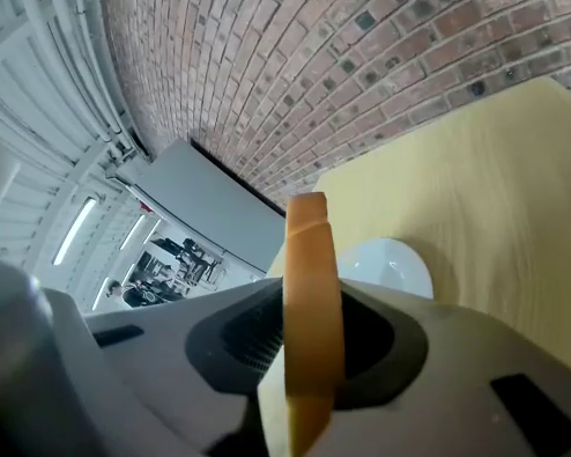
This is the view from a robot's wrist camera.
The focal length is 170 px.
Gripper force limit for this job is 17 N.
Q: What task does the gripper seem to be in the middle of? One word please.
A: Placing
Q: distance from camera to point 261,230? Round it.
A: ~5 ft.
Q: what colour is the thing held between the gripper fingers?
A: Orange
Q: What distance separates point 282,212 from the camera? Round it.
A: ~6 ft.
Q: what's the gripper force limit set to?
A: 17 N
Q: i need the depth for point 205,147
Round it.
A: ~4 ft.
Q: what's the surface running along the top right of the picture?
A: It's a brick wall.
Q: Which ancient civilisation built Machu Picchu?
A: The Inca built Machu Picchu in the 15th century.
